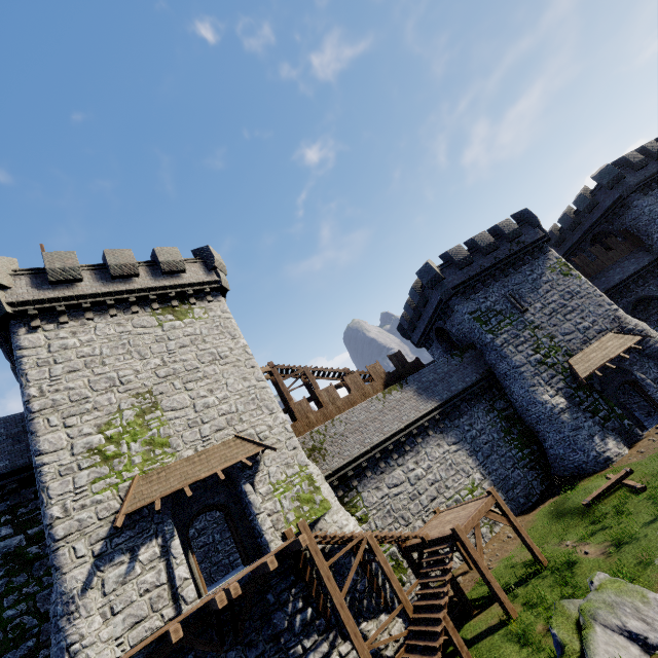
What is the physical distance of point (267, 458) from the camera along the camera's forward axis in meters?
15.5

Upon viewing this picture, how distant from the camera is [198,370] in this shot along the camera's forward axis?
55.3ft

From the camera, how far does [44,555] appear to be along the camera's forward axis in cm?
1279

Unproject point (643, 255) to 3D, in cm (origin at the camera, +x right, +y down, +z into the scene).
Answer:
(2798, -655, 2931)

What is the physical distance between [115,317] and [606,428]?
29.3m

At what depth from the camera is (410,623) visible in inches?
479

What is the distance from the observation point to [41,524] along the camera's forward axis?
43.5 ft

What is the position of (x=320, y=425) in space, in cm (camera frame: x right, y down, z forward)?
(-54, 593, 2028)

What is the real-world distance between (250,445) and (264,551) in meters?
4.23

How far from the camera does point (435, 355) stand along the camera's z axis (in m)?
32.2

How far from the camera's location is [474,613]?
1305 cm

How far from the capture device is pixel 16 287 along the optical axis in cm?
1523

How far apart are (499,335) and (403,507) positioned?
529 inches

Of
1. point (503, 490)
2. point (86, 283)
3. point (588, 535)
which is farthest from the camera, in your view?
point (503, 490)

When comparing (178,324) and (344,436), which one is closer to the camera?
(178,324)

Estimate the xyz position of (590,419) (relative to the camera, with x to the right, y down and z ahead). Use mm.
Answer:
(16403, 5704, 20625)

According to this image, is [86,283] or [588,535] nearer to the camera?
[588,535]

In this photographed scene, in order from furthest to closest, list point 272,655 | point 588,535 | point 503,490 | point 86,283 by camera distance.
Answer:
point 503,490 > point 86,283 > point 588,535 > point 272,655

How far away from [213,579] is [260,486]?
27.8 ft

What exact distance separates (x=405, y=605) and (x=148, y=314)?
1763 centimetres

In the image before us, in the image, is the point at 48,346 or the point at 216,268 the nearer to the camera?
the point at 48,346

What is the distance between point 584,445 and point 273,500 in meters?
18.6

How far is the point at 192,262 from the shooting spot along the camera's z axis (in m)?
20.6
